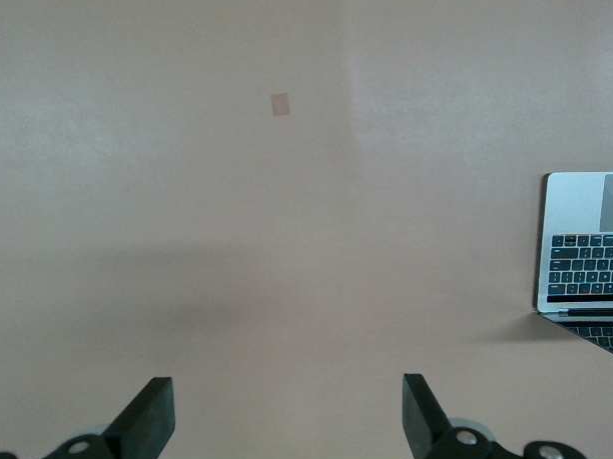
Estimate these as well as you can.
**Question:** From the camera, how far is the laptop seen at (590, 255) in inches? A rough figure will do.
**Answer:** Around 22 inches.

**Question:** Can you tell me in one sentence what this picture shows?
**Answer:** Two dark gripper fingers reach in from the bottom edge over a plain, pale beige surface with a small pinkish square mark on it, while part of a silver laptop with black keys shows at the right edge.

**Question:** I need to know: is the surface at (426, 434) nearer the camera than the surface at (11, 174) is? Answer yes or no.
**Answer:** Yes.

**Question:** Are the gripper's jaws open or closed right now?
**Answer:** Open, with a wide gap

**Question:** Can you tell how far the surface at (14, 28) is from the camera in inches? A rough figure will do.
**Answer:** Around 21 inches.

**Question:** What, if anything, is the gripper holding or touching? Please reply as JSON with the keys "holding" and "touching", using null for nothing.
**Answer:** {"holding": null, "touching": null}

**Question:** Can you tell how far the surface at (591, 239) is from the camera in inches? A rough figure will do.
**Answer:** Around 22 inches.

